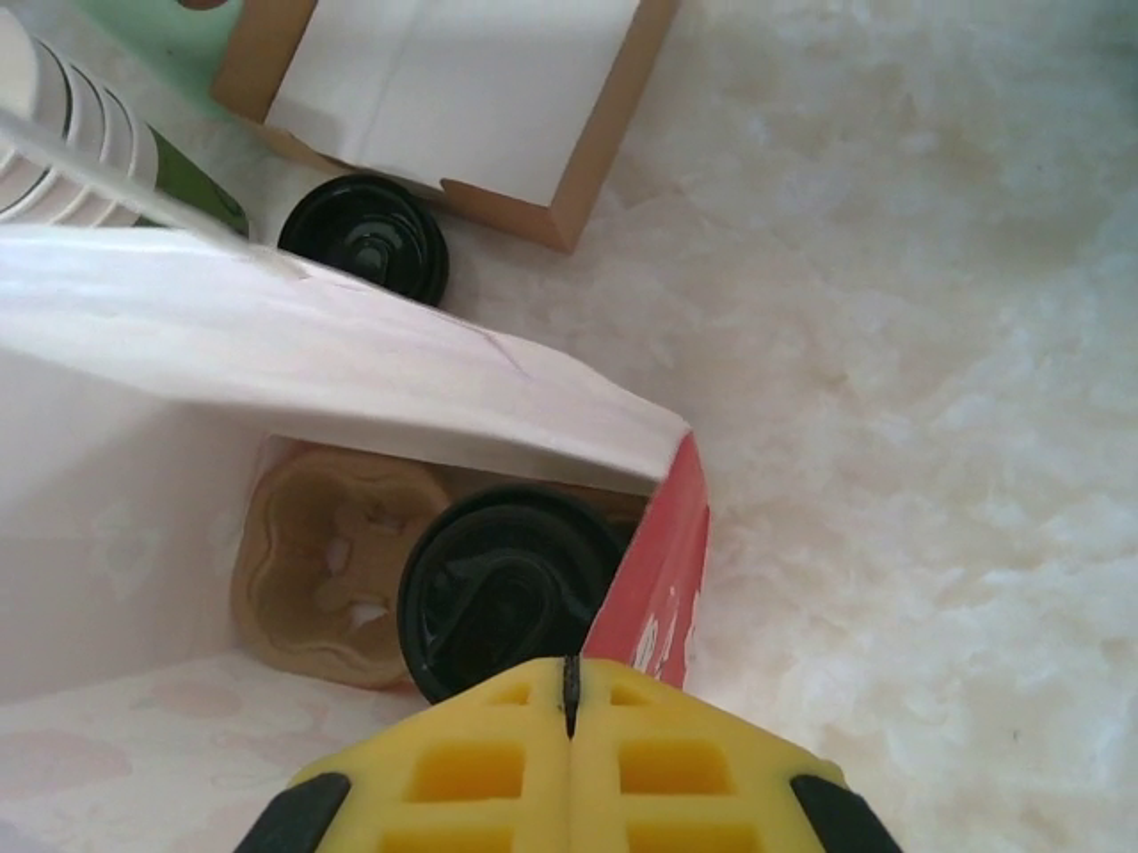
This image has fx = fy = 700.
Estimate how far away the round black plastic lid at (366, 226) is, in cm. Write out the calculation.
Physical size ≈ 8.6 cm
Edges: (301, 201), (448, 258)
Size in the image = √((448 - 301)² + (258 - 201)²) = 158 px
Depth = focal length · physical size / size in the image = 700 · 8.6 / 158 = 38.1 cm
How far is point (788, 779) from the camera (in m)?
0.062
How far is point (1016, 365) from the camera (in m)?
0.329
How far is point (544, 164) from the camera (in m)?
0.368
